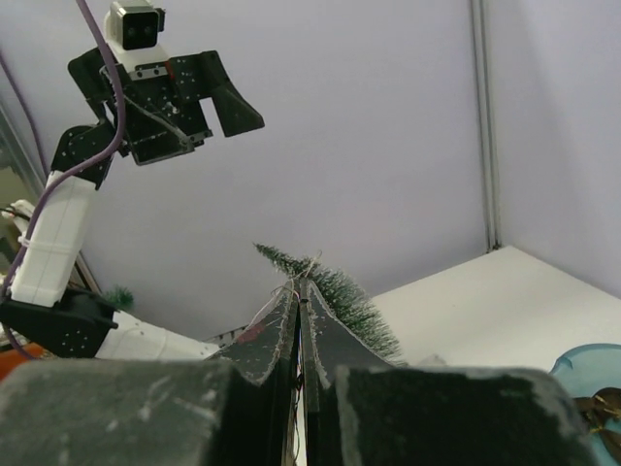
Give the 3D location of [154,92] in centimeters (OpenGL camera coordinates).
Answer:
(-17.3, 15.9, -41.8)

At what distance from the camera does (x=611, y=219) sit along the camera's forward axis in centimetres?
73.0

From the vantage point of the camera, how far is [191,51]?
2.489ft

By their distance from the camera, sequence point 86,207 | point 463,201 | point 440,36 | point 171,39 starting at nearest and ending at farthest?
point 86,207
point 171,39
point 440,36
point 463,201

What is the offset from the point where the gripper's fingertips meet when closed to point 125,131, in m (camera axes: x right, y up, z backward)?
(-0.188, 0.129, -0.243)

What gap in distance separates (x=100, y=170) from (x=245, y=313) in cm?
58.4

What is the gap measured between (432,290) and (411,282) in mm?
133

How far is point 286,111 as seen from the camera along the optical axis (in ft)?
2.760

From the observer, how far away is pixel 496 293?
86.5 cm

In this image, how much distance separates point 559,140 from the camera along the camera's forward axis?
785mm

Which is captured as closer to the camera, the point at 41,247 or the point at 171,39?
the point at 41,247

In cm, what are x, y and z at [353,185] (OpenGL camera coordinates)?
(10.6, 12.4, -94.0)

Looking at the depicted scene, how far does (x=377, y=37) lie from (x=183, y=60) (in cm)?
56.0

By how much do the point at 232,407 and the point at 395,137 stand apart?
95.3cm

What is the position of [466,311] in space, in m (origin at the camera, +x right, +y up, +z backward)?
(0.344, -0.165, -0.836)

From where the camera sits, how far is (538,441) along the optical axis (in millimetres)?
30

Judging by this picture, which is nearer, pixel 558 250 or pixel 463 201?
pixel 558 250

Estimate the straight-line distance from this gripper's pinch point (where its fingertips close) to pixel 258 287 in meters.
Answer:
0.831

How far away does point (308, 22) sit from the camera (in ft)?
2.607

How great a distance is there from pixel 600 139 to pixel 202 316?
92.9cm

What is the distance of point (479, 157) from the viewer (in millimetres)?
1002

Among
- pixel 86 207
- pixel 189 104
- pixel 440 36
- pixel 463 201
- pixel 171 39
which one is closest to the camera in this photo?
pixel 189 104

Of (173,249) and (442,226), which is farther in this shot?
(442,226)

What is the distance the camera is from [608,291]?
0.783m

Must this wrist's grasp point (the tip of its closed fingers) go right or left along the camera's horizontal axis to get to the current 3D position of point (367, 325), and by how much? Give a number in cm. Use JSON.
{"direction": "right", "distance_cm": 6.8}

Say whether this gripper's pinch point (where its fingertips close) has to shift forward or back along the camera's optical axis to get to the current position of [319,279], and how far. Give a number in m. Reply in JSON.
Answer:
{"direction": "forward", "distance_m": 0.278}

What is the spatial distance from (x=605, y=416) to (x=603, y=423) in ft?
0.039
